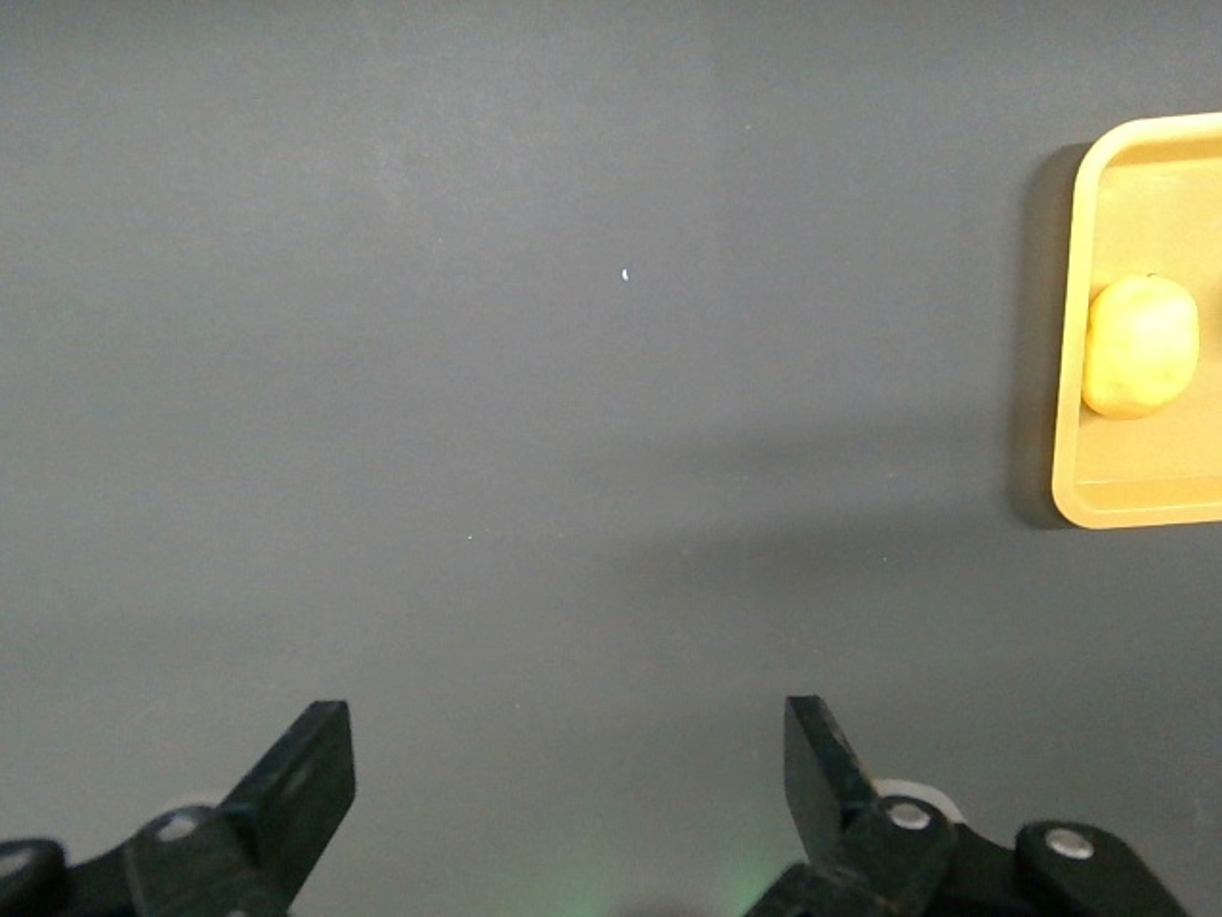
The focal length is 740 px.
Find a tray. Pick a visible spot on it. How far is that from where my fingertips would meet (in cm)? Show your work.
Where the fingertips would meet: pixel (570, 746), depth ≈ 16.4 cm
Tray: pixel (1148, 191), depth ≈ 47.7 cm
Forward = object depth - fingertip depth = 47.7 - 16.4 = 31.3 cm
Right of the fingertips ≈ 35.6 cm
Down from the fingertips ≈ -24.1 cm
Straight-line distance = √(forward² + right² + down²) = √(31.3² + 35.6² + (-24.1)²) = 53.2 cm
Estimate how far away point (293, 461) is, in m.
0.535
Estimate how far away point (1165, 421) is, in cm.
51.5
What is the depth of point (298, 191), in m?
0.486
